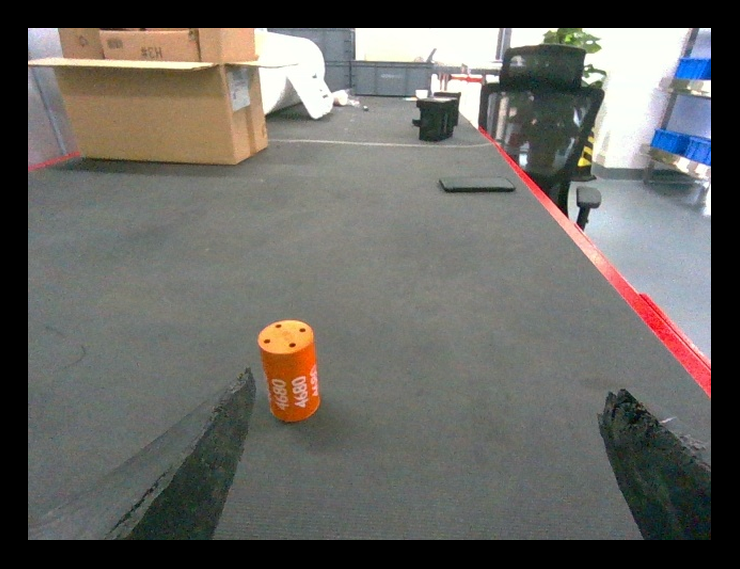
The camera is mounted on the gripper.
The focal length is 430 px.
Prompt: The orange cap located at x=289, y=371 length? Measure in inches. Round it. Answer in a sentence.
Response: The true length of the orange cap located at x=289, y=371, not its pixel size, is 4 inches.

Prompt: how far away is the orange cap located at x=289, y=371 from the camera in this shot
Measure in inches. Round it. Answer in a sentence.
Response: The orange cap located at x=289, y=371 sits 14 inches from the camera.

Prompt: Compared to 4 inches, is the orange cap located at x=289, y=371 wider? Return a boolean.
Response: false

